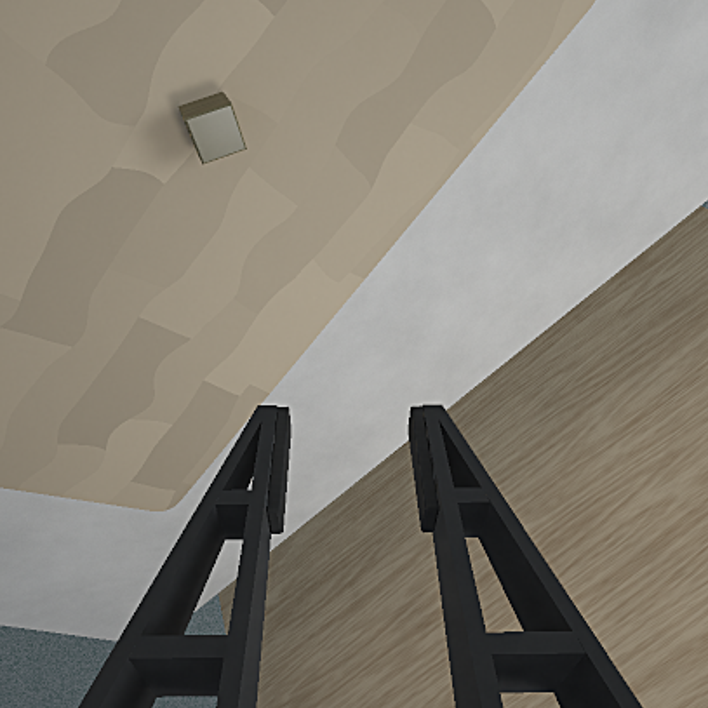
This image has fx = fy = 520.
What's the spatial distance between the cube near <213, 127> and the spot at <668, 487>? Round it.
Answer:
53cm.
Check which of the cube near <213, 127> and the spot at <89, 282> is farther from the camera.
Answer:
The spot at <89, 282>.
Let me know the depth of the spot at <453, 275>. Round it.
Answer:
43cm.
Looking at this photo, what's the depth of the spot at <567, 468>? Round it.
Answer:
60cm.
